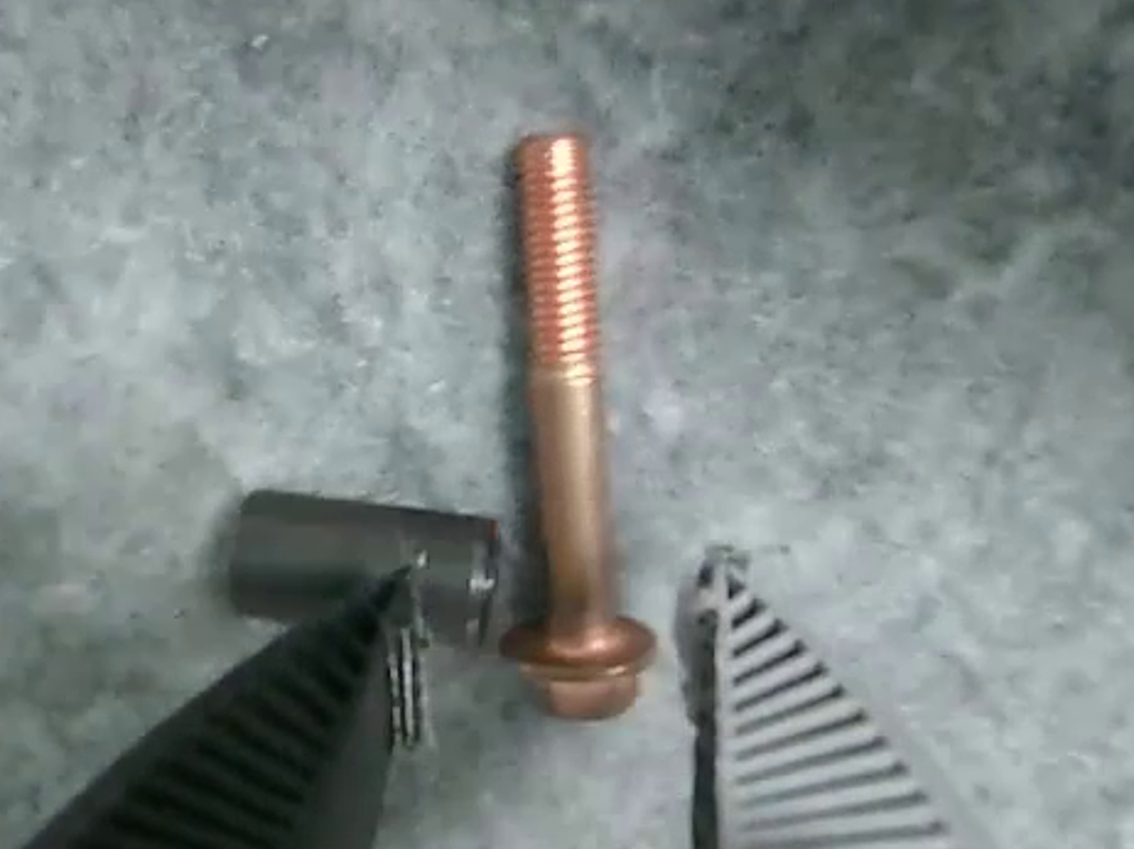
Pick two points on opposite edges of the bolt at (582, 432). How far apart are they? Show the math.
Physical size ≈ 7.0 cm
Opposite edges: (576, 717), (589, 178)
Size in pixels = √((589 - 576)² + (717 - 178)²) = 539 px
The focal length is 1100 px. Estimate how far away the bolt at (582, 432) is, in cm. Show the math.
Depth = focal length × physical size / size in pixels = 1100 × 7.0 / 539 = 14.3 cm
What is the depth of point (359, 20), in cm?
13.9
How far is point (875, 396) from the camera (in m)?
0.140
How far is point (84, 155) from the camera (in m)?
0.151
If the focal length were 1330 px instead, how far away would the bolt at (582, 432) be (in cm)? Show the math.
Depth = focal length × physical size / size in pixels = 1330 × 7.0 / 539 = 17.3 cm
